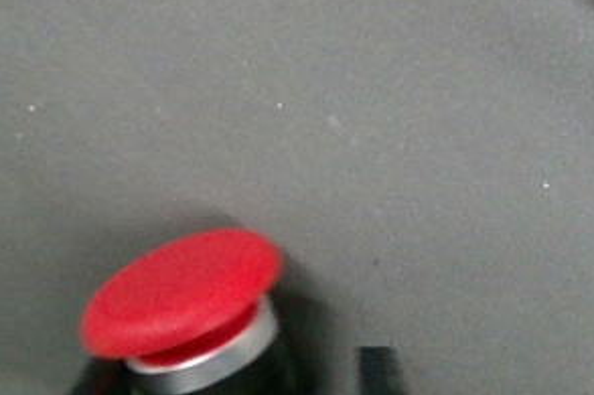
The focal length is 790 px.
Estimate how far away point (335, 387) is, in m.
0.17
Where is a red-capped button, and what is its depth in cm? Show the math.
Location: (189, 312)
Edges: (81, 336), (280, 261)
Size in the image = sqrt((280 - 81)**2 + (336 - 261)**2) = 213 px
Actual size ~ 3.9 cm
Depth = focal length * actual size / size in the image = 790 * 3.9 / 213 = 14.5 cm
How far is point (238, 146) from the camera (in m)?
0.16
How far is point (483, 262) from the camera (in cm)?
16.5
